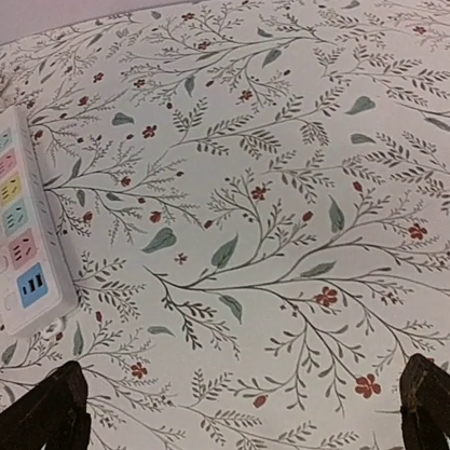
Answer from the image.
Operator: Which way is the white power strip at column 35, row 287, left or right of the gripper jaws?
Robot: Left
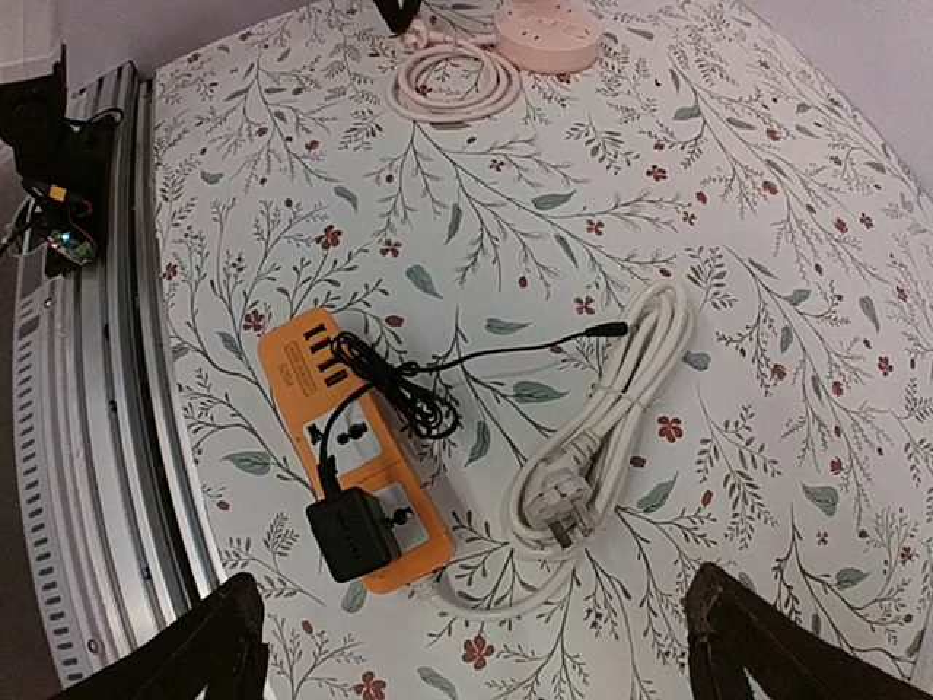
Operator: Which way is the orange power strip, left or right of the gripper jaws?
Robot: Left
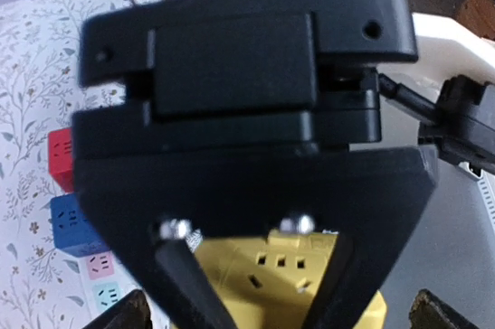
Operator: Which way is the plug at column 76, row 237, left or right of the gripper jaws?
Robot: Left
